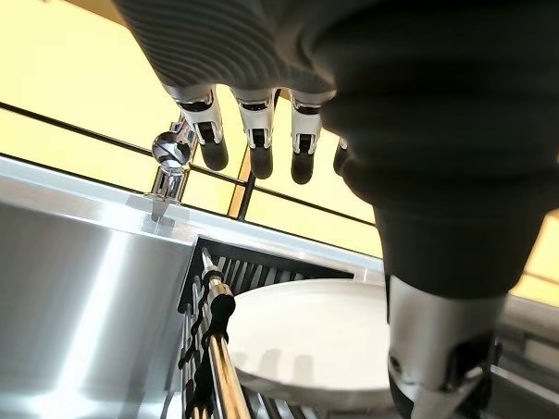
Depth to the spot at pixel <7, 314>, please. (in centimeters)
32.0 centimeters
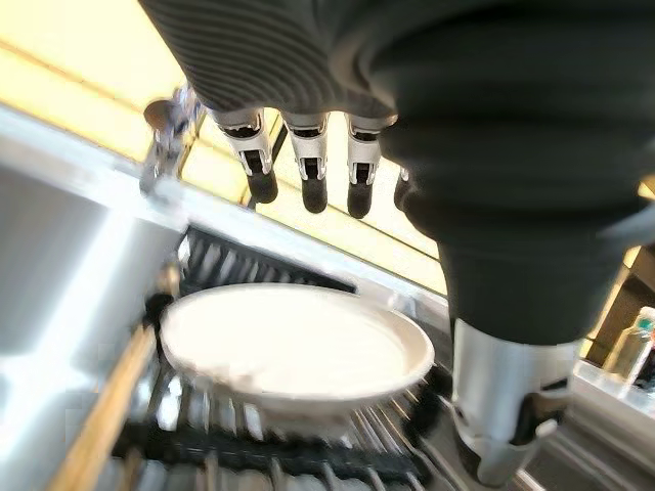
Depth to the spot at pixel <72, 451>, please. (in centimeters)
8.9 centimeters
